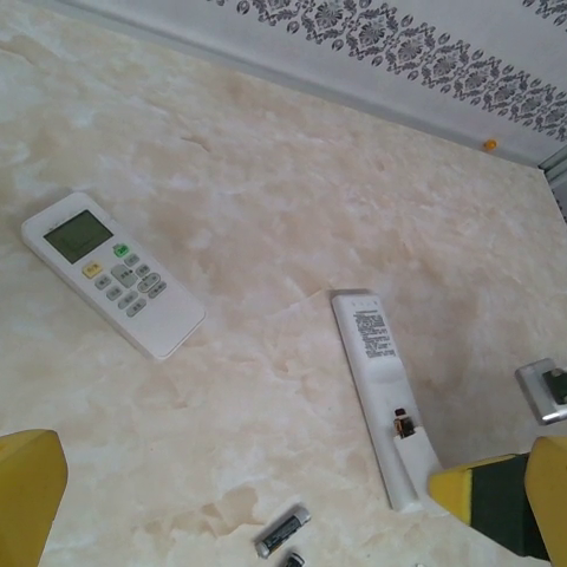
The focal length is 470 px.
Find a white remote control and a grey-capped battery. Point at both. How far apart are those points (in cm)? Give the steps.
White remote control: at (93, 254), depth ≈ 31.9 cm
Grey-capped battery: at (272, 542), depth ≈ 29.9 cm
Offset across the image ≈ 22.5 cm
Depth offset = 31.9 - 29.9 = 2.0 cm
Total distance = √(offset across the image² + depth offset²) = √(22.5² + 2.0²) = 22.6 cm
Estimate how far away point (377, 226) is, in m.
0.50
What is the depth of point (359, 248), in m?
0.47
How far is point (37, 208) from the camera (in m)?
0.33
